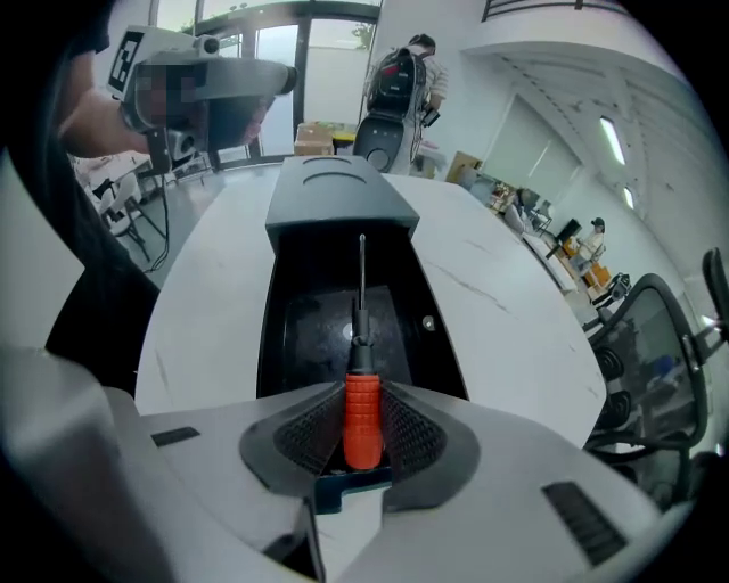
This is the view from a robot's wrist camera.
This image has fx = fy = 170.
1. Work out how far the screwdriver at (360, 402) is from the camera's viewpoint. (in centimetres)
8.5
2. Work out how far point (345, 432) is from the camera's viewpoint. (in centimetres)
8.3
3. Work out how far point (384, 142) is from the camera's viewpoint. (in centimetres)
80.7
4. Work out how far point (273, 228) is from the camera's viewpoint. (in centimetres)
13.7
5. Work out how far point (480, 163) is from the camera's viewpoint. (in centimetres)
239.2
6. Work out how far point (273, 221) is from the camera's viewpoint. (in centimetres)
13.9
